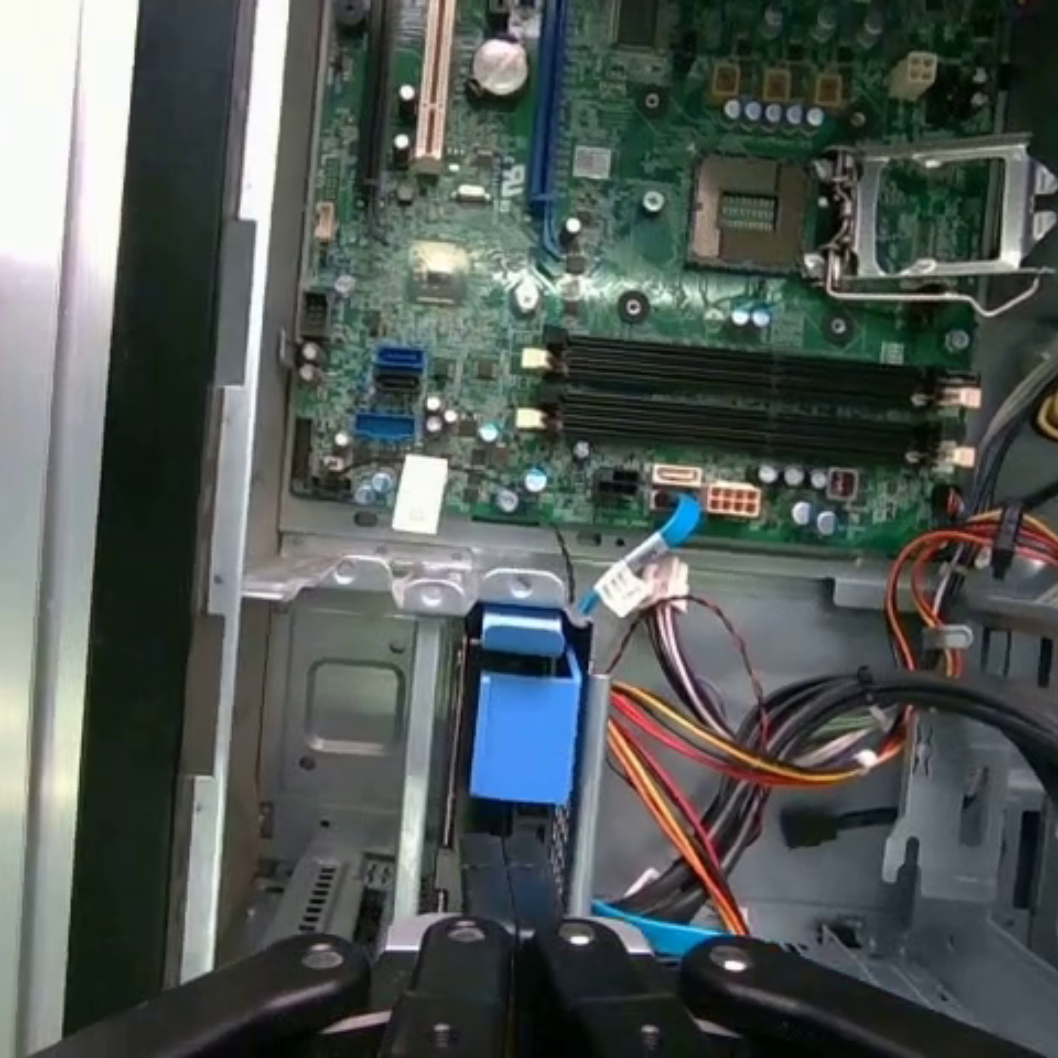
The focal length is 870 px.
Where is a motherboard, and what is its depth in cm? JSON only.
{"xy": [616, 276], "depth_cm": 31.6}
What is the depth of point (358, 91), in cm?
31.4
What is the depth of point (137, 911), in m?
0.166
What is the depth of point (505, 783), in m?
0.180
